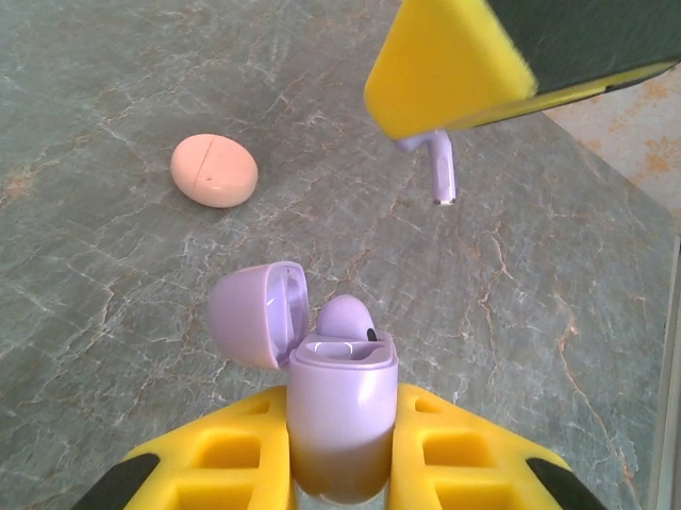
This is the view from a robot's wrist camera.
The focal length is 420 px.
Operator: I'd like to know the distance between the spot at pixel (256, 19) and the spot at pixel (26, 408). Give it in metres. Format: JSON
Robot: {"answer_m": 0.374}
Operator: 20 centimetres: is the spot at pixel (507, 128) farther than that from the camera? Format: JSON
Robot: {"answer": true}
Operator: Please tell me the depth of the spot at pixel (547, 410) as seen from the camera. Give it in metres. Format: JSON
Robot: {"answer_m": 0.253}
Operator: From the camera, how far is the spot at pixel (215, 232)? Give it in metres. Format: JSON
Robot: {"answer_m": 0.235}
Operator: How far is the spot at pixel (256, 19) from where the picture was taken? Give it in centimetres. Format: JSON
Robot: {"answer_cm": 39.6}
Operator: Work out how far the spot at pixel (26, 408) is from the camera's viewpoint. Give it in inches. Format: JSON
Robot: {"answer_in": 6.1}
